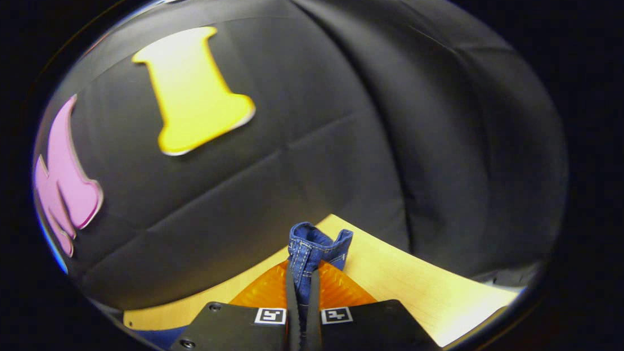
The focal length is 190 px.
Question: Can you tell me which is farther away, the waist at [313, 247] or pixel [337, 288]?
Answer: The waist at [313, 247]

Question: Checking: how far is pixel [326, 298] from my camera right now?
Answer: Approximately 7.3 centimetres

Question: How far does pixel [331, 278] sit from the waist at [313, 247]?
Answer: Approximately 3.0 centimetres

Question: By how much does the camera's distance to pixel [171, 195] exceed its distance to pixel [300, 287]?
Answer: Approximately 14.5 centimetres

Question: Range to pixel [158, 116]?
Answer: Approximately 20.1 centimetres

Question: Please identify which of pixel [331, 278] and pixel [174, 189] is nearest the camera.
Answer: Pixel [331, 278]

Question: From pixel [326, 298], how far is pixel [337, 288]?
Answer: Approximately 1.1 centimetres

